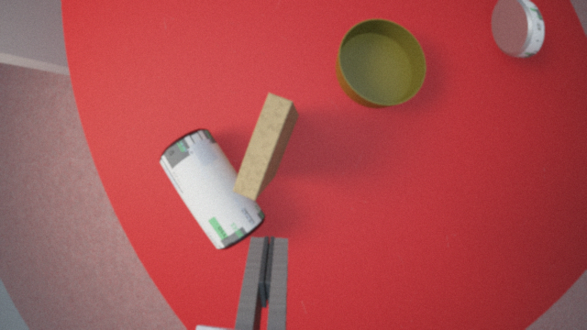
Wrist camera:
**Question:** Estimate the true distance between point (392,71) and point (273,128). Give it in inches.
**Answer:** About 7.1 inches

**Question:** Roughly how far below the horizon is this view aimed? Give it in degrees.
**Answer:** About 83°

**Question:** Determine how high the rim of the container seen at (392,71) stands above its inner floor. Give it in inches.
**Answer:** About 1.5 inches

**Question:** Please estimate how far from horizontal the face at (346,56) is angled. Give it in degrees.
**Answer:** About 0°

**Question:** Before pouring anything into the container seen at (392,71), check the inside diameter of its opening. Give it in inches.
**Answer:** About 3.6 inches

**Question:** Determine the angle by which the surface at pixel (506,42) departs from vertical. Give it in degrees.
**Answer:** About 0°

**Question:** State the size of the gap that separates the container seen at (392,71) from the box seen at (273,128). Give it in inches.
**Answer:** About 2.3 inches

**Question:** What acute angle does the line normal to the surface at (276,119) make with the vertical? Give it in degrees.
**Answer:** About 0°

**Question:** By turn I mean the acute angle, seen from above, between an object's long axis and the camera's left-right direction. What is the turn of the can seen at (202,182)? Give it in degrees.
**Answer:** About 56°

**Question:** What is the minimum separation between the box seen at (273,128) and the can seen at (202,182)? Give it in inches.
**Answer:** About 0.7 inches

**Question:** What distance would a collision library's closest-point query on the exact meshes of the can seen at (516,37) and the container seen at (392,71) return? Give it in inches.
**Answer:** About 5.9 inches

